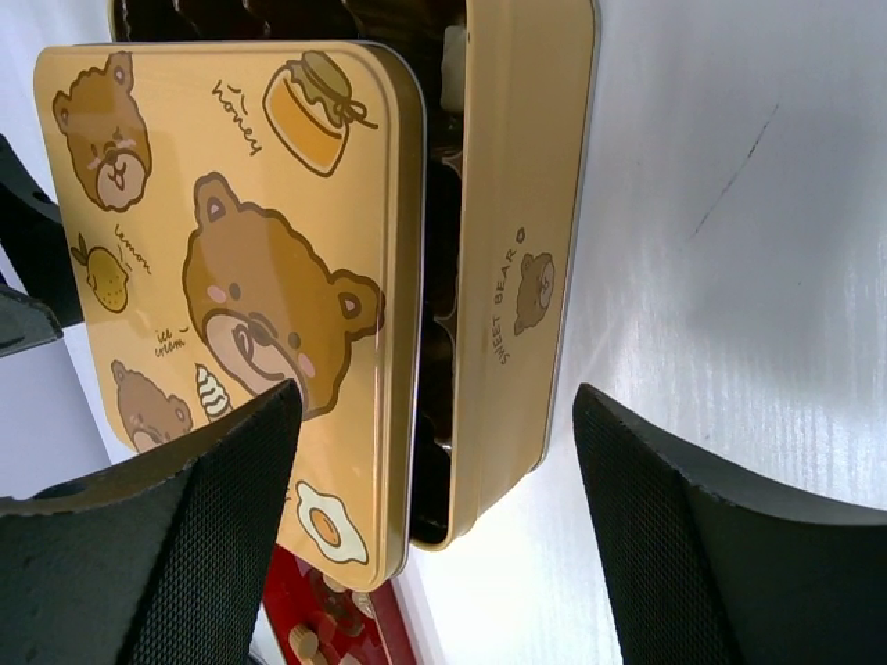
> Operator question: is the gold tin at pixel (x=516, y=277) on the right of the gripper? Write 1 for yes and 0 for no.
1
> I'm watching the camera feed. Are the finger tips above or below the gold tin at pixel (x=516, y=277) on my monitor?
Below
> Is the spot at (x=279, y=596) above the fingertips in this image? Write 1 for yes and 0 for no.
0
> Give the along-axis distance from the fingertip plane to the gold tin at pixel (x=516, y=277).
Approximately 2.8 centimeters
